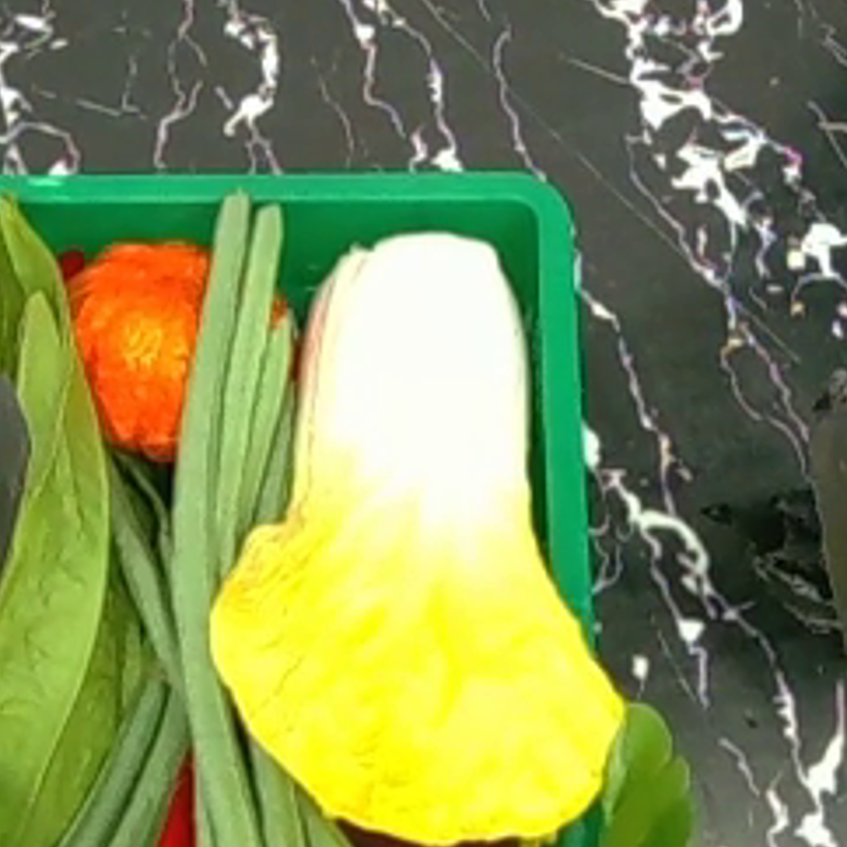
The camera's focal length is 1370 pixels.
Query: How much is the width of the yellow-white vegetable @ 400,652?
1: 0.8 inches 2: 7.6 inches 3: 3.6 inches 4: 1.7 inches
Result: 3: 3.6 inches
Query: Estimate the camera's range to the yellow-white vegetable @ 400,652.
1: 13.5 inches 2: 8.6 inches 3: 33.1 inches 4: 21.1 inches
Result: 1: 13.5 inches
